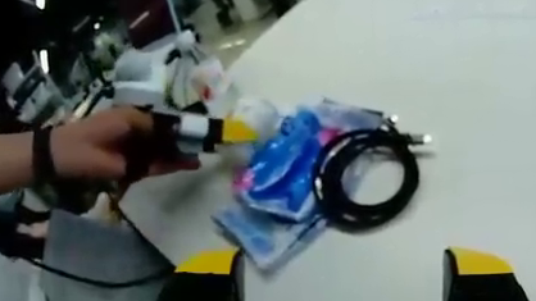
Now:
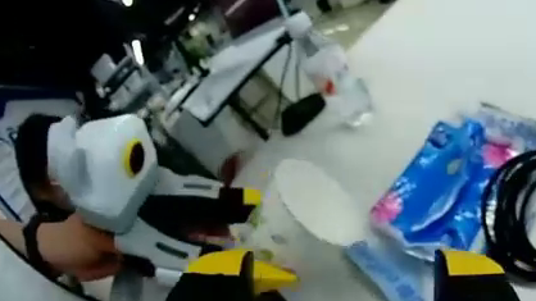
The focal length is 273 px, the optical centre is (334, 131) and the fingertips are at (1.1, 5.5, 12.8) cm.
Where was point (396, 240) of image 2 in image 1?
[246, 201]
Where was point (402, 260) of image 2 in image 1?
[254, 217]
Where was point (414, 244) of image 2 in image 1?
[258, 200]
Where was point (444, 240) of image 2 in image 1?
[284, 200]
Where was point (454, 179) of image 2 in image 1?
[290, 155]
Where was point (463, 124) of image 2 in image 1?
[298, 114]
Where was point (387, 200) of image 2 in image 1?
[245, 175]
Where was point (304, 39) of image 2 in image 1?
[189, 53]
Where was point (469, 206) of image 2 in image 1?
[303, 175]
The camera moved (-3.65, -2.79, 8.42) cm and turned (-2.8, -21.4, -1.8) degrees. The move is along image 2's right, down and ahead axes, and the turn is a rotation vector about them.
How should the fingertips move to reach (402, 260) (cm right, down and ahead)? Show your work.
Match in image 1: (254, 217)
Lens distortion: too large to triangulate
Estimated depth ≈ 20.2 cm
Right of the camera ≈ 5.6 cm
Down from the camera ≈ 10.7 cm
From the fingertips = (right, down, depth) − fingertips = (5.6, 10.7, 20.2) − (1.1, 5.5, 12.8) = (4.5, 5.2, 7.4) cm
Would the fingertips close on that exact spot? no
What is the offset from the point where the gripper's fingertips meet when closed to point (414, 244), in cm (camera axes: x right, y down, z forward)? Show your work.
Match in image 1: (258, 200)
Lens distortion: too large to triangulate
Estimated depth ≈ 18.1 cm
Right of the camera ≈ 5.9 cm
Down from the camera ≈ 8.3 cm
From the fingertips = (right, down, depth) − fingertips = (5.9, 8.3, 18.1) − (1.1, 5.5, 12.8) = (4.8, 2.8, 5.3) cm
Would the fingertips close on that exact spot? no
